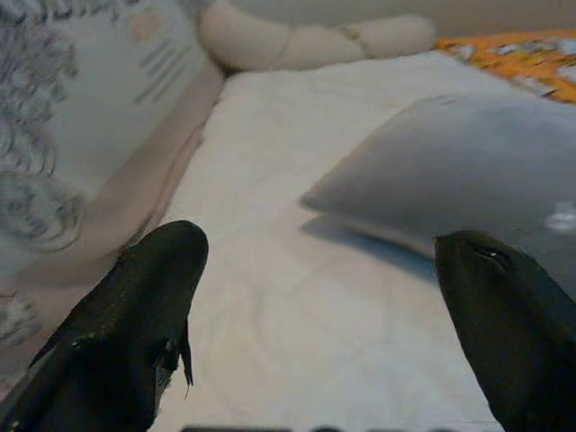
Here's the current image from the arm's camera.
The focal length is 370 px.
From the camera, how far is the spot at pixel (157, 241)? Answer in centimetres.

Around 8.5 cm.

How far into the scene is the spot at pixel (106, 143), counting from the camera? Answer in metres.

Around 0.490 m.

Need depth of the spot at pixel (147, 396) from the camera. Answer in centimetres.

Around 6.9 cm.

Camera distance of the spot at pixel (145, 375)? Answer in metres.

Around 0.068 m.

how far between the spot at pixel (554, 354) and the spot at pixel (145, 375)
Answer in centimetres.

Around 7.1 cm.

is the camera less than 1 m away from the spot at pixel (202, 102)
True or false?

True.

